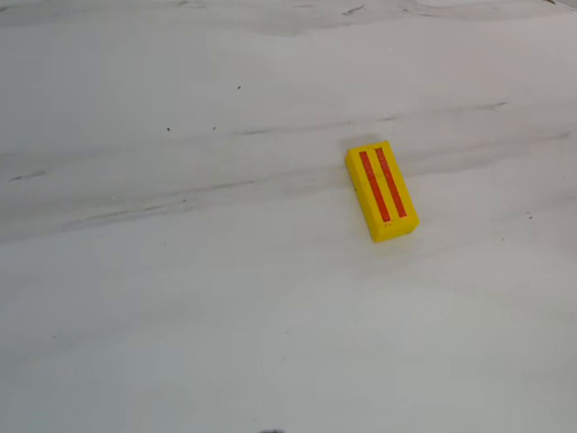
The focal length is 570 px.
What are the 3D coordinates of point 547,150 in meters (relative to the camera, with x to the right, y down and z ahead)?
(0.193, -0.045, 0.394)

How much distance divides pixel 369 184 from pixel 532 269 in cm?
12.2

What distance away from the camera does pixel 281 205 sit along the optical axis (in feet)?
1.185

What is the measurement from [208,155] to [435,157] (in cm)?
14.5

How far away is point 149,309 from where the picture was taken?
33.4 cm

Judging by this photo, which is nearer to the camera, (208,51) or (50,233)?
(50,233)

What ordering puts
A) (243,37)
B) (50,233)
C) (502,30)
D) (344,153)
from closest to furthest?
(50,233) < (344,153) < (243,37) < (502,30)

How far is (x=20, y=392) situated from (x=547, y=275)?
287mm

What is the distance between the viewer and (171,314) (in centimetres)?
33.4

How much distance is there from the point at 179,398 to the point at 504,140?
0.255 metres

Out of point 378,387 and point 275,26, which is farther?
point 275,26

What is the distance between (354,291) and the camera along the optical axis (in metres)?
0.344

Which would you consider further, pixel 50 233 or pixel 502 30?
pixel 502 30

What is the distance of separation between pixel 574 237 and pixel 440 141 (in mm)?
116

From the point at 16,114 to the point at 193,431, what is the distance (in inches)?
7.48

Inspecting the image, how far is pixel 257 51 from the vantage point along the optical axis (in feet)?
1.324

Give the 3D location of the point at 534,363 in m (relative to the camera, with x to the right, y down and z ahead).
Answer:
(0.149, 0.086, 0.332)

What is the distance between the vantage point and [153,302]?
33.6 centimetres

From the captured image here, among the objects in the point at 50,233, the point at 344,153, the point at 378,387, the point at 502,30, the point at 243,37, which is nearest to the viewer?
the point at 378,387

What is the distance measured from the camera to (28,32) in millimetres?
391

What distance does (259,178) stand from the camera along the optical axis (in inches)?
14.47

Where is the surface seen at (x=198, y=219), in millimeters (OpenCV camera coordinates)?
(-46, 0, 354)

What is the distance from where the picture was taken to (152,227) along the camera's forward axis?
1.152ft
